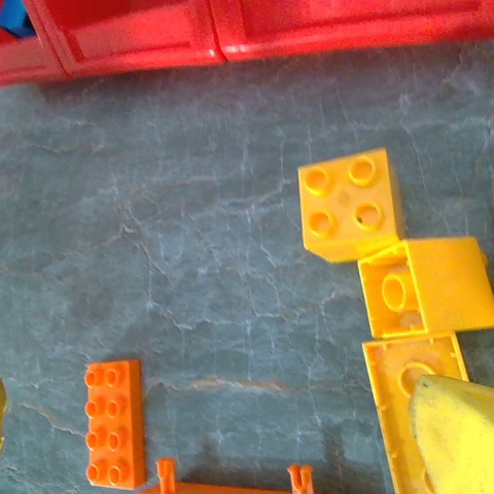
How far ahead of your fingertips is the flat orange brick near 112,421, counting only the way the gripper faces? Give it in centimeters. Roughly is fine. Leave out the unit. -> 8
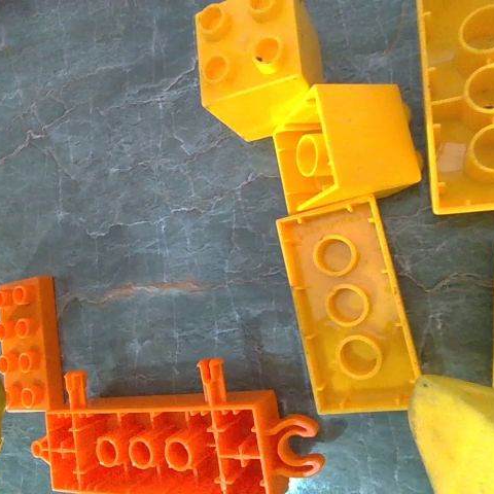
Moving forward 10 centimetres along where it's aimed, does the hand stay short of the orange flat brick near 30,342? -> no
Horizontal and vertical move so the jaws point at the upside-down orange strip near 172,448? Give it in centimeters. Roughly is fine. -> 1 left; 5 down
